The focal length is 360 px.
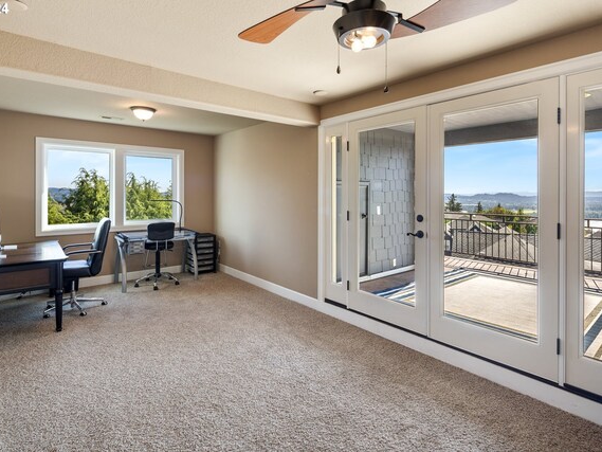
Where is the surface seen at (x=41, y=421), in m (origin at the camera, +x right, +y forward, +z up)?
(-1.51, 2.08, -1.14)

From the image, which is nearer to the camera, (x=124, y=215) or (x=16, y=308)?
(x=16, y=308)

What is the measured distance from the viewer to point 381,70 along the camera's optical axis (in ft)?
9.54

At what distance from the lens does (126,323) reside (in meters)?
3.71

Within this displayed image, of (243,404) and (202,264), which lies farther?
(202,264)

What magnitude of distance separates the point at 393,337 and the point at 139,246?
3993 mm

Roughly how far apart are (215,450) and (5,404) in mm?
1451

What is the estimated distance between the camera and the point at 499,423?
2119 millimetres

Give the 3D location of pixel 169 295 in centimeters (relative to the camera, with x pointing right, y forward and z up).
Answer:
(-173, 472, -92)

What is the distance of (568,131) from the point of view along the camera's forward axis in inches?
88.5

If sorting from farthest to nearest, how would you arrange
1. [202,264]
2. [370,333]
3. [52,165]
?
[202,264]
[52,165]
[370,333]

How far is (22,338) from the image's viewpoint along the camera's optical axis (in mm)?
3287

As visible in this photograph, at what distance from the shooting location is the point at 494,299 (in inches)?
107

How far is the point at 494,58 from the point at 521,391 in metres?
2.33

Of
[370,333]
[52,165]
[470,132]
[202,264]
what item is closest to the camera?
[470,132]

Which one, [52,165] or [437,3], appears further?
[52,165]

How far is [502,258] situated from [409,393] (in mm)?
1189

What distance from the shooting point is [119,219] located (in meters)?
5.50

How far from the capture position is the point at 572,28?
2150 mm

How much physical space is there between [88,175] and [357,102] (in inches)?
161

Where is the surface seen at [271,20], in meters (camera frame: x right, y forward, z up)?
(-0.13, 1.54, 0.88)

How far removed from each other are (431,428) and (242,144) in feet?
14.8

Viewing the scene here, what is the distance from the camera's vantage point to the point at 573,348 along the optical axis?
2248mm
